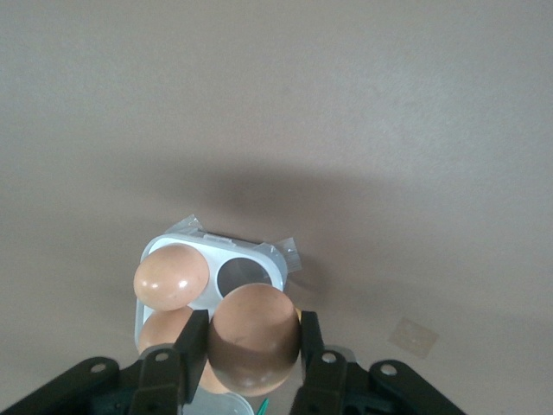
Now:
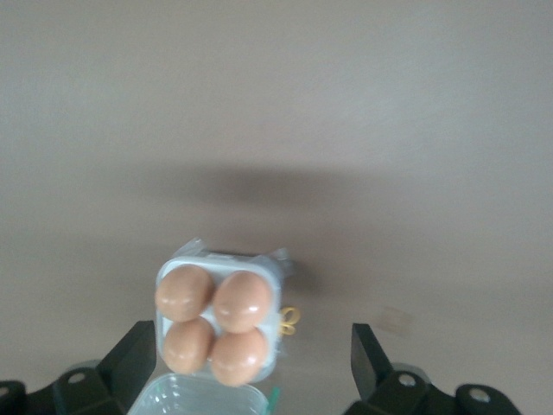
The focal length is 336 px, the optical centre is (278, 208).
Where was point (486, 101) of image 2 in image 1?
out of view
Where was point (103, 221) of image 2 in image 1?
[89, 187]
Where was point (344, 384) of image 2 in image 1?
hidden
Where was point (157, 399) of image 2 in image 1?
hidden
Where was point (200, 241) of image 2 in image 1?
[196, 220]
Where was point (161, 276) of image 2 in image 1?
[146, 253]
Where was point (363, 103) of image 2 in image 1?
[405, 76]
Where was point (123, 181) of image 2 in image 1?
[116, 142]
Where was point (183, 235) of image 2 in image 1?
[178, 211]
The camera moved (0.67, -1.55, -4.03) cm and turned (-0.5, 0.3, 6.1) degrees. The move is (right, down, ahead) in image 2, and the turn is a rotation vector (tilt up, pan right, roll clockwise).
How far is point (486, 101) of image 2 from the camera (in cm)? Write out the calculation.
Same point in image 1: out of view, so can't triangulate
Depth by eye ≈ 24.8 cm
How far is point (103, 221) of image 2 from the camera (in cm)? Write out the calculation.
Same point in image 1: (89, 187)
Lens distortion: small
With the camera's turn undone = (89, 187) rotated by (0.5, -0.3, -6.1) degrees = (85, 204)
Disparity in x = 85 - 103 = -18 px
Pixels from centre = 85 - 278 = -193 px
Depth = (focal length · move right - pixels from centre · move ahead) / disparity = (336 · 0.67 - (-193) · (-4.03)) / (-18) = (225.12 - 777.79) / (-18) = -552.67 / (-18) = 30.7 cm
